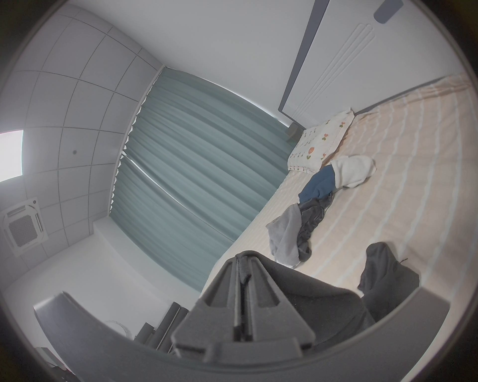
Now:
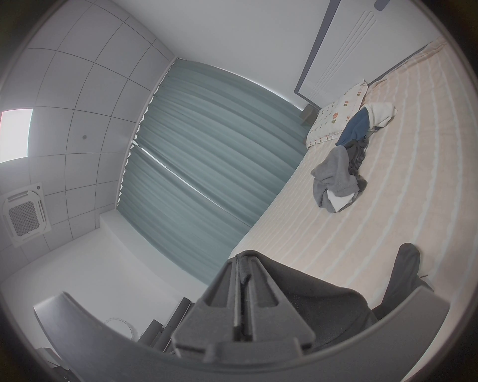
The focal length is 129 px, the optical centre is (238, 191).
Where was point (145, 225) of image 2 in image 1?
[136, 233]
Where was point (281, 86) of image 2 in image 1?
[265, 102]
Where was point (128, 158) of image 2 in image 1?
[118, 168]
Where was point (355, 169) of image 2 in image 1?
[306, 234]
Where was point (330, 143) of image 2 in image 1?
[304, 176]
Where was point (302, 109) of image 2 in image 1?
[287, 125]
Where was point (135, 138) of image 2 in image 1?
[124, 149]
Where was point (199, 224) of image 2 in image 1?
[186, 235]
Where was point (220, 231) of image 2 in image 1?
[206, 243]
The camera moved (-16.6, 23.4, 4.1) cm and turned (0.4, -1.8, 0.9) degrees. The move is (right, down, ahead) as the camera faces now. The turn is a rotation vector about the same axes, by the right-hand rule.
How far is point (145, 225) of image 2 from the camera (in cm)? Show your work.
Same point in image 1: (136, 233)
Lens distortion: too large to triangulate
Depth by eye ≈ 216.6 cm
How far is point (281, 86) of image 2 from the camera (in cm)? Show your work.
Same point in image 1: (265, 102)
Lens distortion: too large to triangulate
Depth by eye ≈ 117.5 cm
